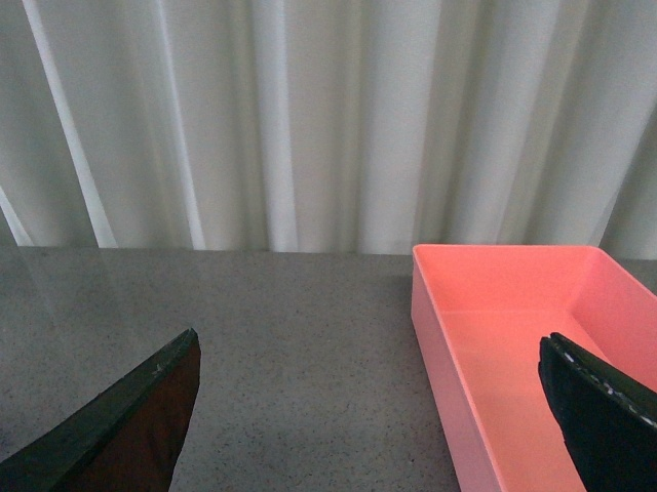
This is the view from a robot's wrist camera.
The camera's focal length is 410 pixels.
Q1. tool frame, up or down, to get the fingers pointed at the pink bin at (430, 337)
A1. down

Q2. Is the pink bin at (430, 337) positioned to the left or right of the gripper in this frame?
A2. right

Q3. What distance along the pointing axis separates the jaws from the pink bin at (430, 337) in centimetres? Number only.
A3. 25.5

